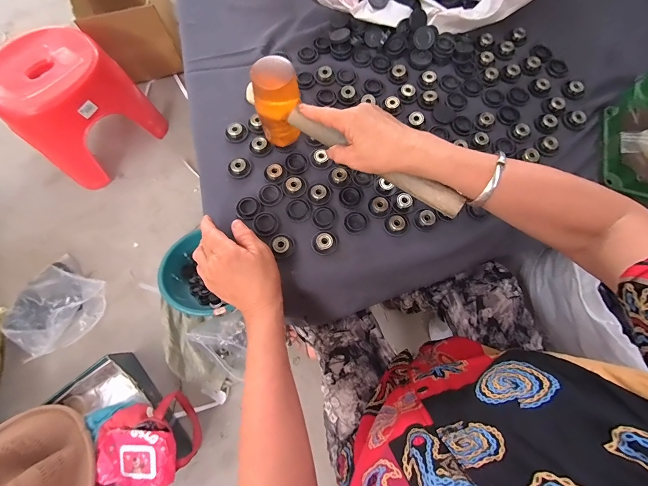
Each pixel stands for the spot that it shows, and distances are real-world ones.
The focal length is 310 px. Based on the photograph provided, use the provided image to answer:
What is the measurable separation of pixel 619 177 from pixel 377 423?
0.479 meters

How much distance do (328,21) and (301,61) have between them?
82 millimetres

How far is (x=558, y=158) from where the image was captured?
47.0 centimetres

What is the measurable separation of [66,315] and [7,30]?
1229 mm

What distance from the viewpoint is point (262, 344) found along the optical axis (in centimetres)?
35.0

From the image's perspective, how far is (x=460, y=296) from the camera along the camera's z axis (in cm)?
51.9

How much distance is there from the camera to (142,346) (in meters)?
0.843

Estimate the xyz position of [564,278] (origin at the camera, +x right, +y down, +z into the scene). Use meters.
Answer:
(0.367, 0.054, 0.479)

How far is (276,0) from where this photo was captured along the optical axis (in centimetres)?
54.8

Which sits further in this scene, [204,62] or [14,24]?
[14,24]

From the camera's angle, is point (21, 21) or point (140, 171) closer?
point (140, 171)

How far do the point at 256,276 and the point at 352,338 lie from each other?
193 millimetres

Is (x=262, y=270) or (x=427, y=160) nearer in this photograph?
(x=427, y=160)

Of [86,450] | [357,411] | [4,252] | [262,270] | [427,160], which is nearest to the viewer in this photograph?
[427,160]

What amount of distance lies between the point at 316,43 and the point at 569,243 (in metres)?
0.467

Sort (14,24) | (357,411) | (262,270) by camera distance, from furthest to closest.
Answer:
(14,24), (357,411), (262,270)

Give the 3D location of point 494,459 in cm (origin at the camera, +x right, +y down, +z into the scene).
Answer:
(12.9, 16.4, 23.8)

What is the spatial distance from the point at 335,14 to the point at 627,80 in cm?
48.5

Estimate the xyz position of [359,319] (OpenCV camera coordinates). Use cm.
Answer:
(5.7, 12.0, 49.7)

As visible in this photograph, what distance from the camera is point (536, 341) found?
47.6cm

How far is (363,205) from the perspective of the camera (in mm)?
445

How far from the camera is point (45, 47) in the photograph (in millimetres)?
793

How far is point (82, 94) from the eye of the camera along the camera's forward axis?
81.1cm
